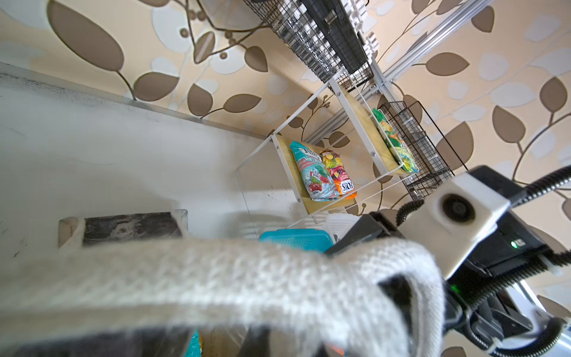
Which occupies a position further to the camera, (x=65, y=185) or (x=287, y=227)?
(x=287, y=227)

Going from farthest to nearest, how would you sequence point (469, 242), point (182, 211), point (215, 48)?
1. point (215, 48)
2. point (182, 211)
3. point (469, 242)

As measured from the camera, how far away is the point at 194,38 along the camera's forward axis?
403 mm

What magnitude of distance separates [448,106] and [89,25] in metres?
0.910

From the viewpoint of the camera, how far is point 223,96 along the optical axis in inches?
21.74

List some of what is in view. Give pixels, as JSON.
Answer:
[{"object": "handle", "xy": [216, 278]}]

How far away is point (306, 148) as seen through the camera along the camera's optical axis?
50.9 cm

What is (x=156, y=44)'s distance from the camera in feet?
1.270

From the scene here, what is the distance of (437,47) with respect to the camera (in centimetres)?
67.0

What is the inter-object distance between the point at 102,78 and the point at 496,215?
2.001 feet

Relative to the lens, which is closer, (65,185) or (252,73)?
(65,185)

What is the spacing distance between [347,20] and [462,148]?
22.31 inches

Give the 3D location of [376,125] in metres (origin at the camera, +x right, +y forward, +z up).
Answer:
(0.233, 0.509, 0.128)

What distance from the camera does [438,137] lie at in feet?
2.135

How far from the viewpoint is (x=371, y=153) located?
340mm

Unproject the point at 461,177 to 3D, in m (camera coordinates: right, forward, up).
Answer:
(0.126, 0.141, 0.001)

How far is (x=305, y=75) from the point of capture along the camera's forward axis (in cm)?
60.5

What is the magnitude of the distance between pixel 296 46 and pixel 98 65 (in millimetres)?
382
